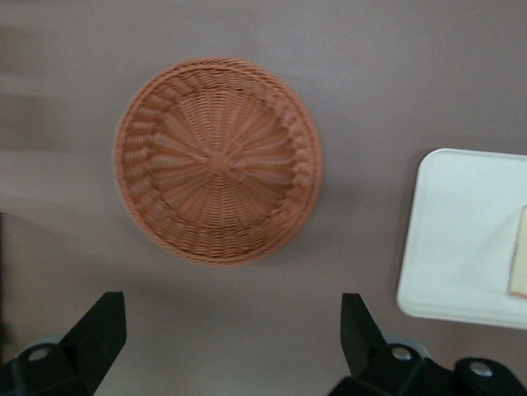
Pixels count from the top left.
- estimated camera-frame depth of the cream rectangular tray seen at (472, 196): 54.5 centimetres
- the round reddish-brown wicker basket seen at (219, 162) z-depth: 55.6 centimetres
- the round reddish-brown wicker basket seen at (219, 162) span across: 29.0 centimetres
